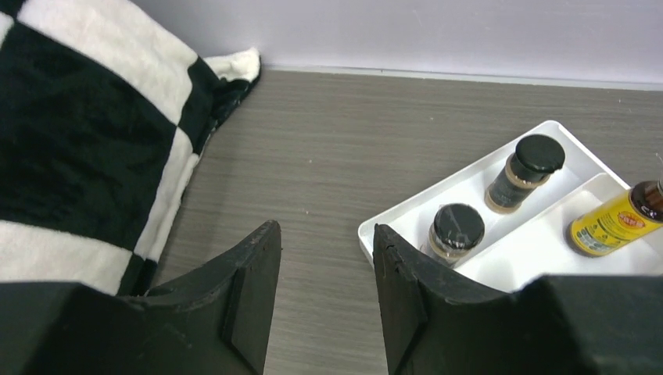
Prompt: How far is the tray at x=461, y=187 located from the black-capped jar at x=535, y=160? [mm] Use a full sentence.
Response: distance from the tray at x=461, y=187 to the black-capped jar at x=535, y=160 is roughly 111 millimeters

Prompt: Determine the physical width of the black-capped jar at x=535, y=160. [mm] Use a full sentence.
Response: From the image, the width of the black-capped jar at x=535, y=160 is estimated at 37 millimeters.

